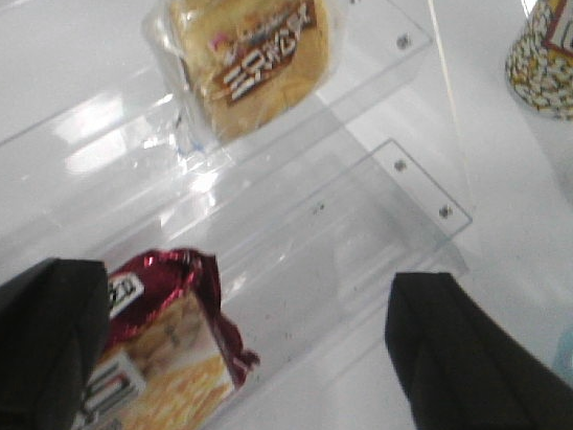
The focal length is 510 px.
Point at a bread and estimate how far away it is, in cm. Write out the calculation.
Pixel: (251, 29)
Edges: (186, 73), (325, 9)
Span in the image = √((325 - 186)² + (73 - 9)²) = 153 px
Actual span ≈ 7.4 cm
Depth = focal length × actual span / span in the image = 510 × 7.4 / 153 = 24.7 cm
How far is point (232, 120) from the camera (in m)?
0.245
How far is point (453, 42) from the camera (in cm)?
46.1
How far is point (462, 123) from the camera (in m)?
0.419
